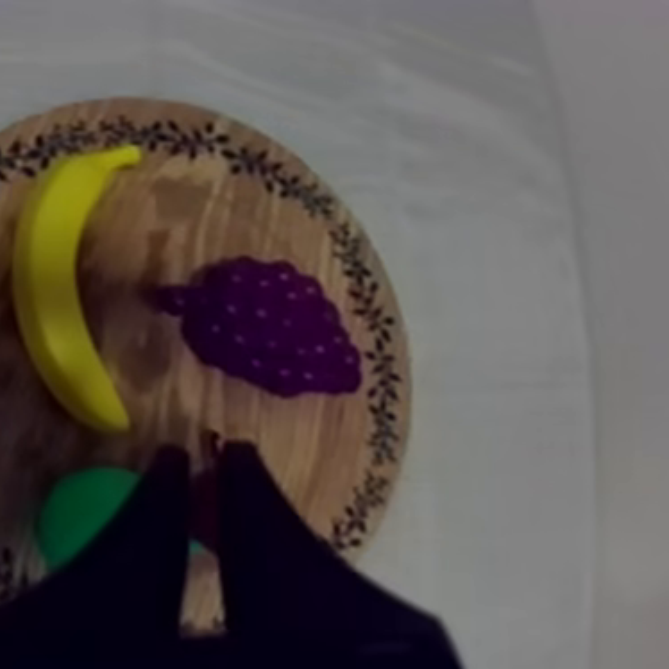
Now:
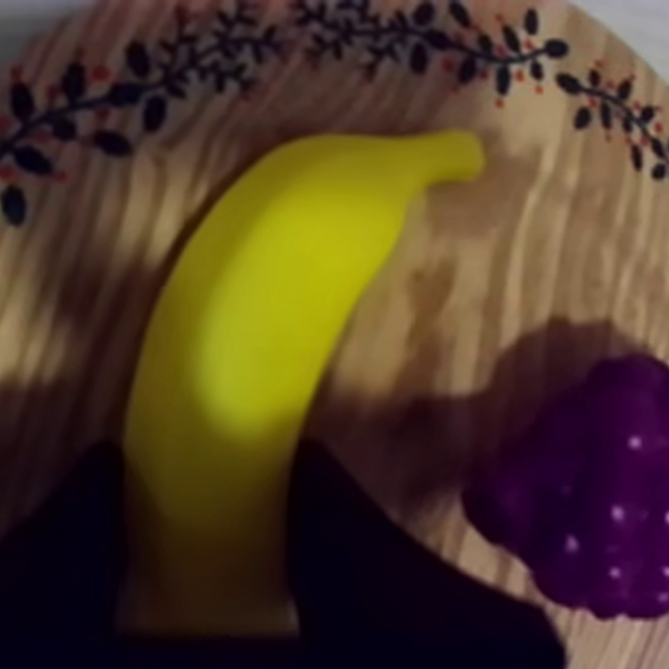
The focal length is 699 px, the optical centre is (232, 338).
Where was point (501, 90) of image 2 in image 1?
[192, 158]
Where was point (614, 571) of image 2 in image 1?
[239, 338]
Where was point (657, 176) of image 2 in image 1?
[283, 195]
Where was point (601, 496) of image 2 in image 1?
[222, 299]
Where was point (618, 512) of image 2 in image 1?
[231, 306]
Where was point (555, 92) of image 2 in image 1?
[220, 158]
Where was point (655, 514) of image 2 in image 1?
[253, 310]
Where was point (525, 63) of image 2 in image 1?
[204, 146]
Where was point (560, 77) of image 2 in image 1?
[223, 151]
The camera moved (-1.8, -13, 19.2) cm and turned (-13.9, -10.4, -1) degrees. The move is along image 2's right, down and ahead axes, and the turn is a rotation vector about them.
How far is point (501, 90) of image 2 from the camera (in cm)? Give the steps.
Match in image 1: (192, 158)
Lens distortion: too large to triangulate
Depth by eye ≈ 15.2 cm
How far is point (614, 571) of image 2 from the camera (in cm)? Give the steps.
Match in image 1: (239, 338)
Lens distortion: too large to triangulate
Depth by eye ≈ 12.6 cm
